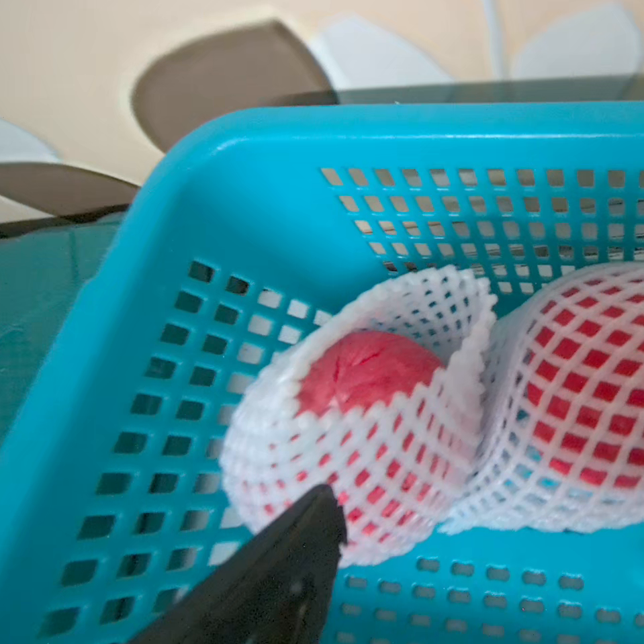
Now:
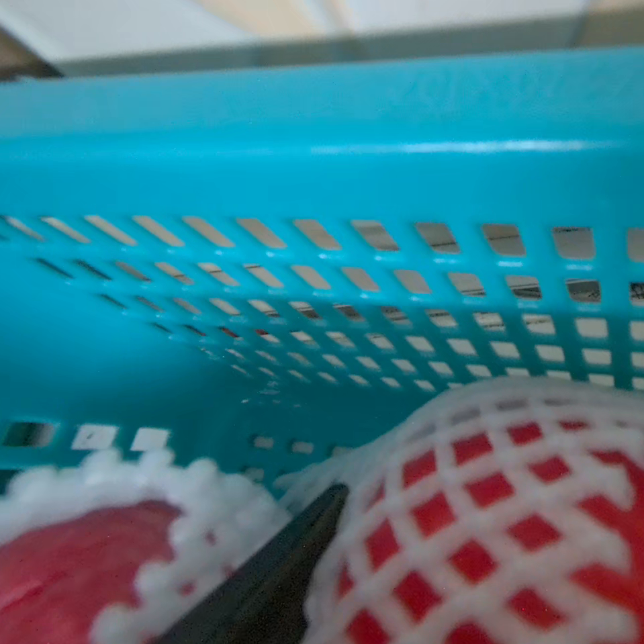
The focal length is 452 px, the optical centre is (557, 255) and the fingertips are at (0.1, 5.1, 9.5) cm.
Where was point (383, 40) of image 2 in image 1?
[525, 83]
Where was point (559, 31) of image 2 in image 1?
[620, 82]
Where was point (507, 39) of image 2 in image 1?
[592, 85]
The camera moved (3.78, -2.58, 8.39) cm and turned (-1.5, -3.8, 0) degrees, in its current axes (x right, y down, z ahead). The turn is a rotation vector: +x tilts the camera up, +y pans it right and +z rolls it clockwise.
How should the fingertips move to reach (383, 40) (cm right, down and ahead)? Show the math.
In image 1: (525, 83)
Lens distortion: small
With the camera's turn undone = (525, 83) rotated by (1.5, 3.8, 0) degrees = (555, 70)
Parallax in x = 555 - 383 = 172 px
Pixels from centre = 555 - 557 = -2 px
Depth = (focal length * move right - pixels from centre * move ahead) / parallax = (452 * 3.78 - (-2) * 8.39) / 172 = (1708.56 - (-16.78)) / 172 = 1725.34 / 172 = 10.0 cm
Right of the camera ≈ -3.9 cm
Down from the camera ≈ -4.5 cm
Offset = (right, down, depth) - fingertips = (-3.9, -4.5, 10.0) - (0.1, 5.1, 9.5) = (-4.0, -9.6, 0.5) cm
Would closing now pinch that exact spot? no
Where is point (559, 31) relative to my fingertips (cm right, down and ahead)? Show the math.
In image 1: (620, 82)
Lens distortion: small
With the camera's turn undone = (620, 82) rotated by (1.5, 3.8, 0) degrees = (652, 66)
Parallax in x = 652 - 559 = 93 px
Pixels from centre = 652 - 557 = 95 px
Depth = (focal length * move right - pixels from centre * move ahead) / parallax = (452 * 3.78 - 95 * 8.39) / 93 = (1708.56 - 797.05) / 93 = 911.51 / 93 = 9.8 cm
Right of the camera ≈ 0.0 cm
Down from the camera ≈ -4.5 cm
Offset = (right, down, depth) - fingertips = (0.0, -4.5, 9.8) - (0.1, 5.1, 9.5) = (-0.1, -9.6, 0.3) cm
Would closing now pinch that exact spot? no
